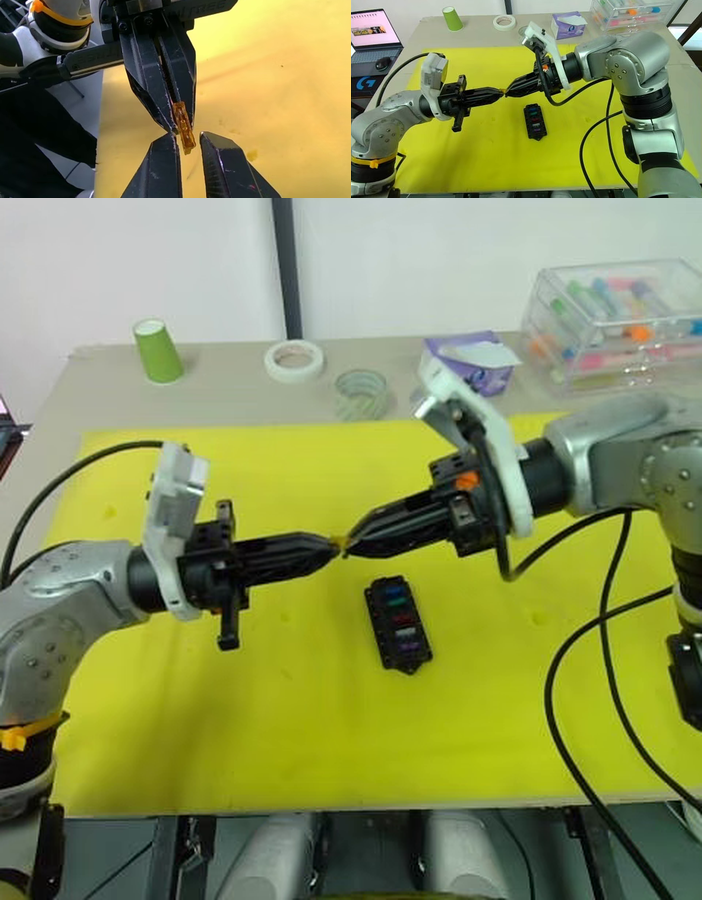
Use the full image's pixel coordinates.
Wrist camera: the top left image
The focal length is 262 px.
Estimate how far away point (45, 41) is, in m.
0.282
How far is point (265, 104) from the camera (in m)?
0.278
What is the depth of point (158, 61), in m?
0.119
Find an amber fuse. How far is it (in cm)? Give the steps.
Location: (183, 124)
Endpoints: (177, 102), (191, 150)
Apparent size = √((191 - 177)² + (150 - 102)²) = 50 px
True size ≈ 2.0 cm
Distance from the camera = focal length × true size / apparent size = 262 × 2.0 / 50 = 10.5 cm
